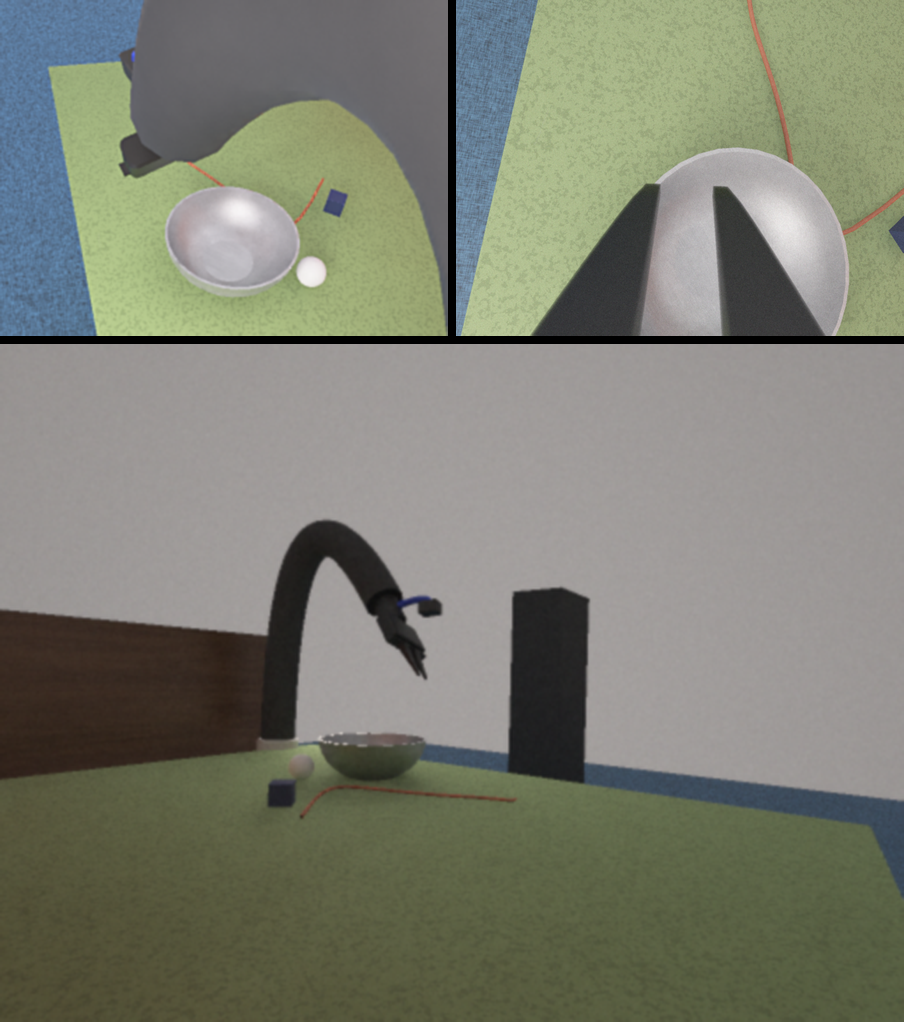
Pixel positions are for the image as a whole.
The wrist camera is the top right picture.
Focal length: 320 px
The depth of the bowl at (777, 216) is 285 mm.
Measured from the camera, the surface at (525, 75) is 267 mm away.
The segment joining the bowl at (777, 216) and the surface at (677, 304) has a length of 115 mm.
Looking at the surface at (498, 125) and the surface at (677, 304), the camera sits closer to the surface at (677, 304).
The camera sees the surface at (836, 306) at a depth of 246 mm.
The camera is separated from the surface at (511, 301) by 245 mm.
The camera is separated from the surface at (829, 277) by 259 mm.
